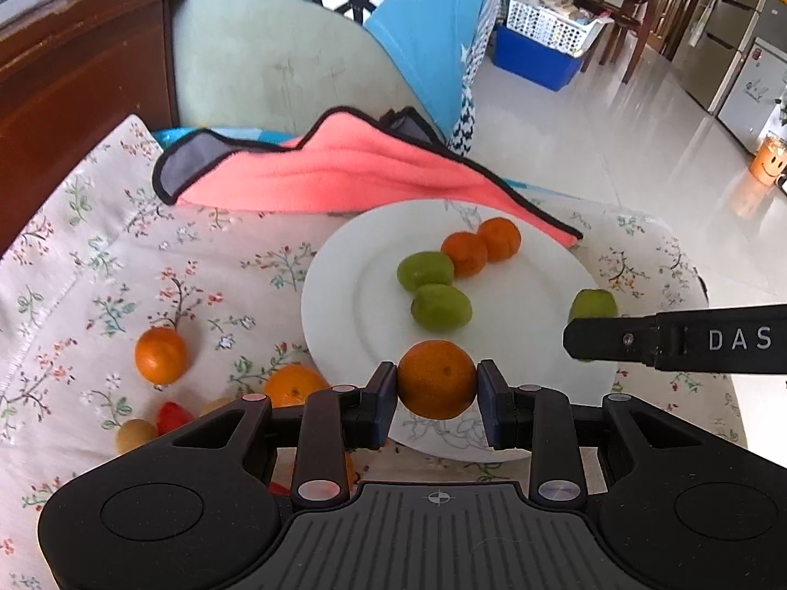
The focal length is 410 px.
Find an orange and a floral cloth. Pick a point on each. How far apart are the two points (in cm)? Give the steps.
Orange: at (434, 374), depth ≈ 13.8 cm
Floral cloth: at (108, 262), depth ≈ 22.8 cm
Offset in the image plane ≈ 24.5 cm
Depth offset = 22.8 - 13.8 = 9.0 cm
Straight-line distance = sqrt(offset in the image plane^2 + depth offset^2) = sqrt(24.5^2 + 9.0^2) = 26.1 cm
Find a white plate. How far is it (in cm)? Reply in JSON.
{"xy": [358, 324], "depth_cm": 23.7}
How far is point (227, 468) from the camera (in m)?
0.061
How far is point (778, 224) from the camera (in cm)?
145.8
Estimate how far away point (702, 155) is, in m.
1.665
